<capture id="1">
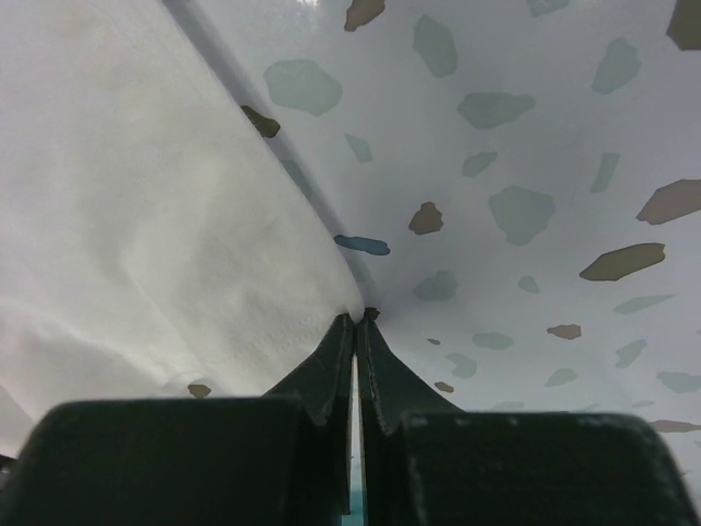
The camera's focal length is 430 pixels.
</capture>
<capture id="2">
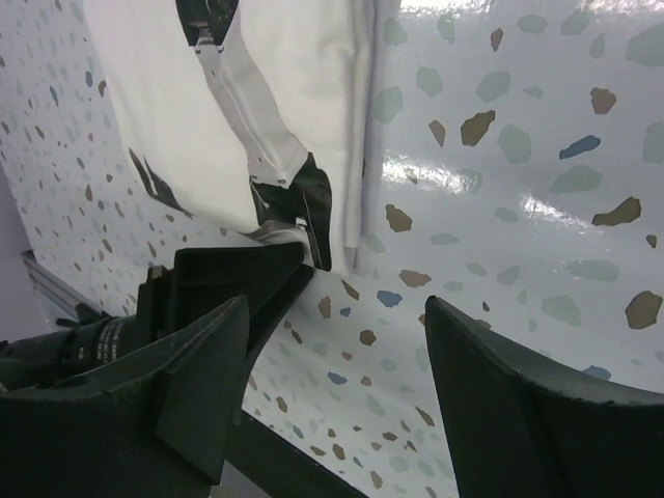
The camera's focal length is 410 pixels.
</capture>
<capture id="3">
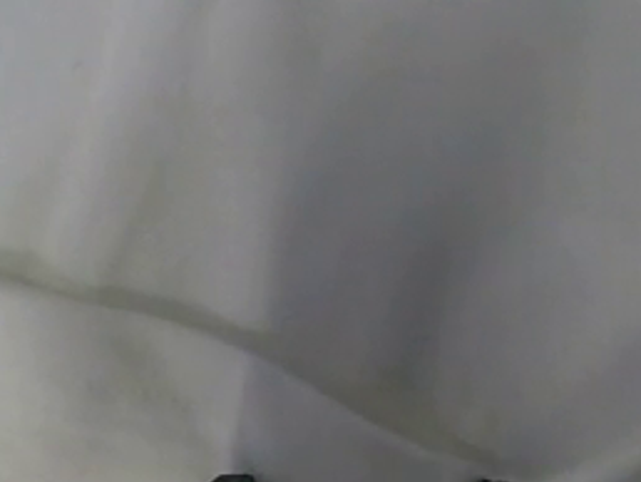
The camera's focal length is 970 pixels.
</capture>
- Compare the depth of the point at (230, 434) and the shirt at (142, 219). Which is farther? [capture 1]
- the shirt at (142, 219)
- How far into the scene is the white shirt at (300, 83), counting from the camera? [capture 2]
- 22.3 centimeters
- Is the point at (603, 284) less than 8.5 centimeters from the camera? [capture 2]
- no
